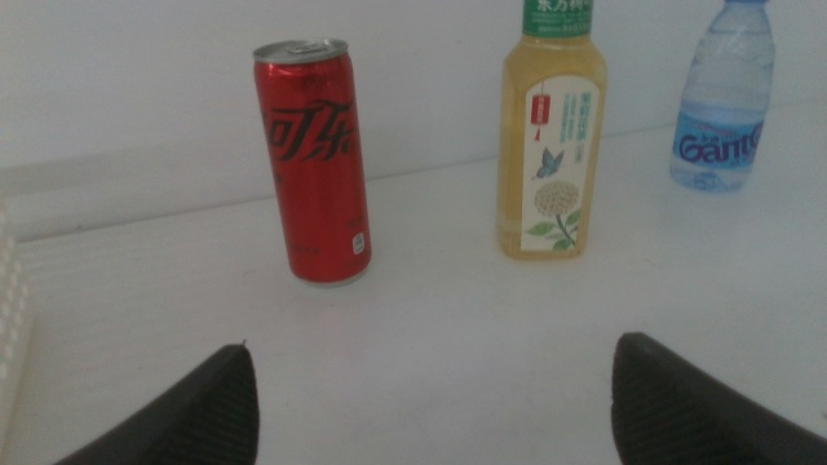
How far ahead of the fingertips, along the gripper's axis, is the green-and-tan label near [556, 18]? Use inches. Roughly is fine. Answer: Approximately 10 inches.
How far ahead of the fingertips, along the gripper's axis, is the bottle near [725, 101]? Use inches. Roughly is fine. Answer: Approximately 14 inches.
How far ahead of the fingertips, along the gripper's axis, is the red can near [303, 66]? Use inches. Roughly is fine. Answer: Approximately 9 inches.
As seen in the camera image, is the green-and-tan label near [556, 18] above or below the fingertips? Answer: In the camera image, the green-and-tan label near [556, 18] is above the fingertips.
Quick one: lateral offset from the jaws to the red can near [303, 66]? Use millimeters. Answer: It comes to 61 millimeters to the left.
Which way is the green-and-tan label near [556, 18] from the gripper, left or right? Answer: Right, as far as I can tell.
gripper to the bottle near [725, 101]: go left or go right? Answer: From what I can see, right.
